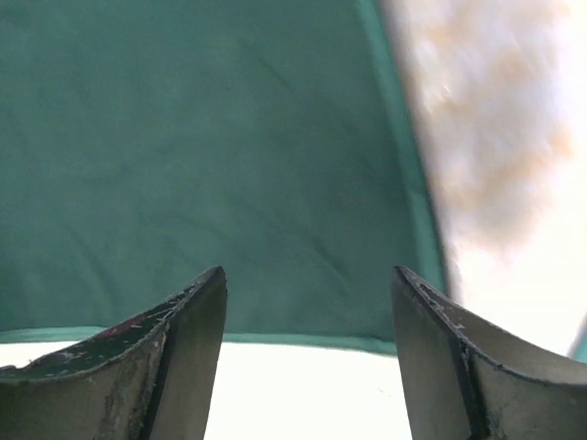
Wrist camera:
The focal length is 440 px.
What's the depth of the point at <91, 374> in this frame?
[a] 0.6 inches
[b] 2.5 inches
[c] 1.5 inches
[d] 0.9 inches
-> b
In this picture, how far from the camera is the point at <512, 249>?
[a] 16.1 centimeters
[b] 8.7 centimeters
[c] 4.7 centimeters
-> a
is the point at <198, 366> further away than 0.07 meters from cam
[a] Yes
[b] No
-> a
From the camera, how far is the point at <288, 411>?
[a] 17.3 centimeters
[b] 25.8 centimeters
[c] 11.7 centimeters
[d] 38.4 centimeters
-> b
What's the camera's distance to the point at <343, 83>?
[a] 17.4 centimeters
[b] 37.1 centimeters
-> a
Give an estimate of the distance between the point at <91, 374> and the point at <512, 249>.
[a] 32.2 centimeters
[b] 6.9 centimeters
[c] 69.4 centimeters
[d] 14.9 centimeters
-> d
